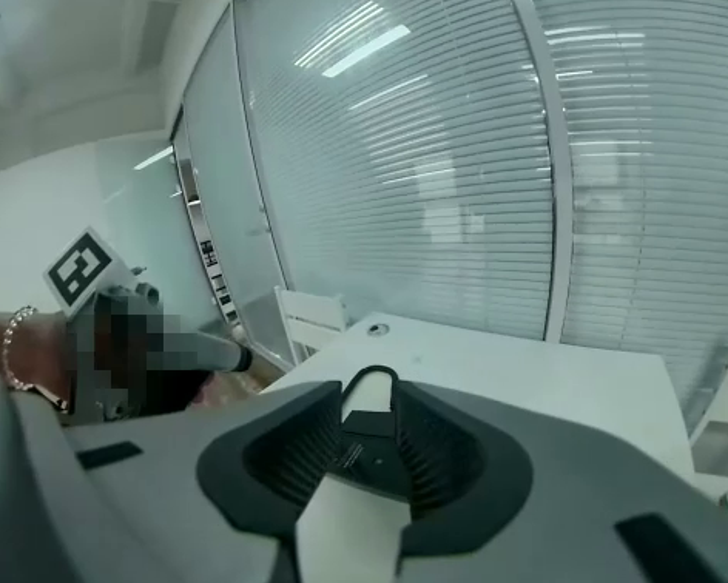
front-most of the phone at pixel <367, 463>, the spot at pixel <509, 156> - the phone at pixel <367, 463>
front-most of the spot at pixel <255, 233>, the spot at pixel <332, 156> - the spot at pixel <332, 156>
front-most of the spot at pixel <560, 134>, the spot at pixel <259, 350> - the spot at pixel <560, 134>
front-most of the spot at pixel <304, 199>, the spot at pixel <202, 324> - the spot at pixel <304, 199>
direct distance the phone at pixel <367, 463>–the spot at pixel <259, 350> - 1.922m
